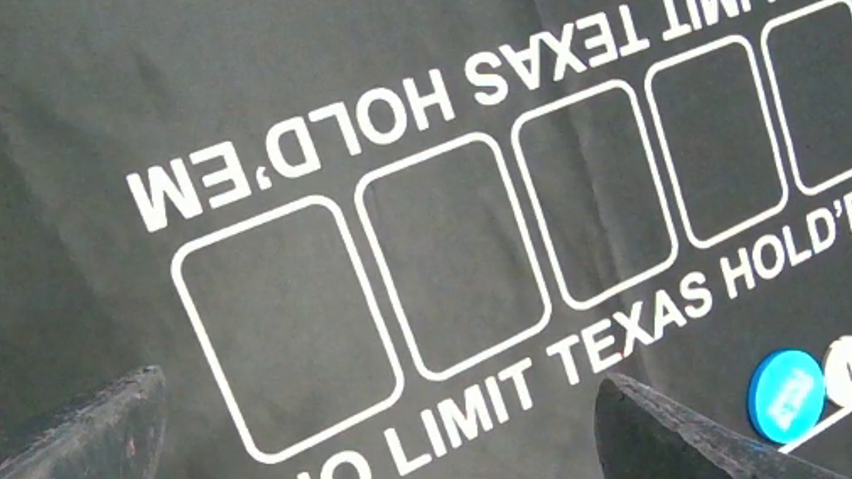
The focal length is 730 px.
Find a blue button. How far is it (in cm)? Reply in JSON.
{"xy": [783, 393], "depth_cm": 38.5}
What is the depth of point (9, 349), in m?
0.258
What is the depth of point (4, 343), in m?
0.258
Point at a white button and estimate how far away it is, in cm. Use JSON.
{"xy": [851, 368], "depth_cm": 40.6}
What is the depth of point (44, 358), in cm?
26.3
